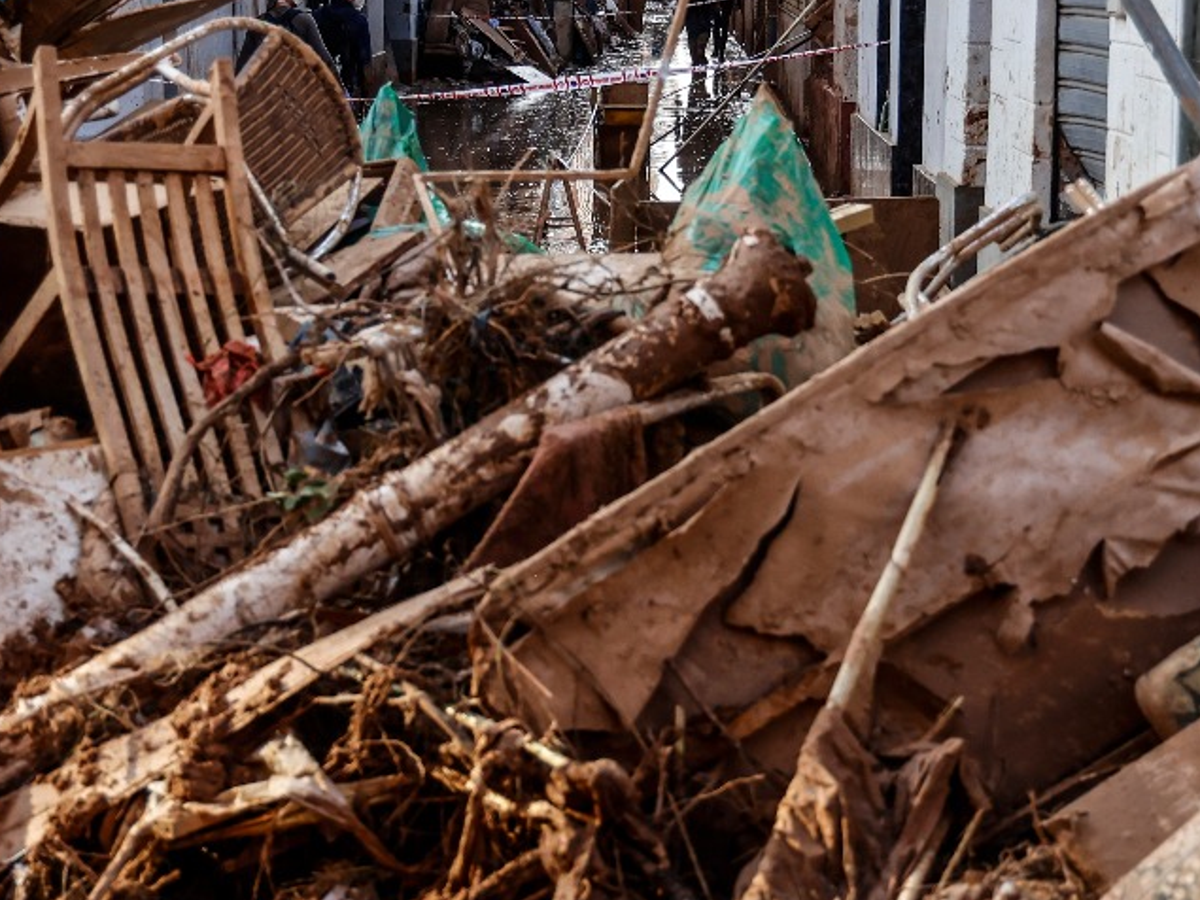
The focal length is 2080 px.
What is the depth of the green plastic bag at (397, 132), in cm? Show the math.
Edges: (386, 82), (426, 170)
True span ≈ 41.1 cm
Span in pixels = sqrt((426 - 386)^2 + (170 - 82)^2) = 97 px
Distance from the camera = focal length * true span / span in pixels = 2080 * 41.1 / 97 = 881.3 cm
